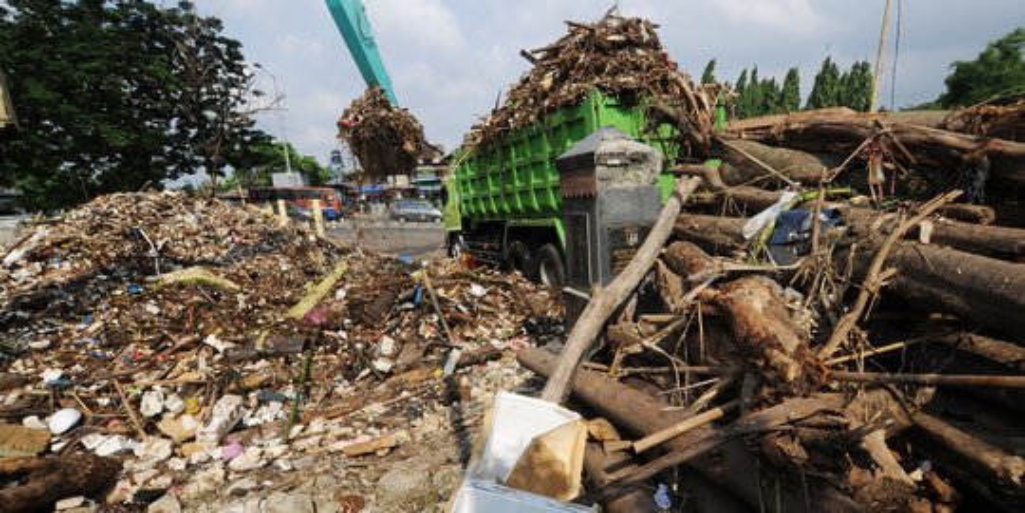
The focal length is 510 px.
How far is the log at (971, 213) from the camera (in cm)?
291.0
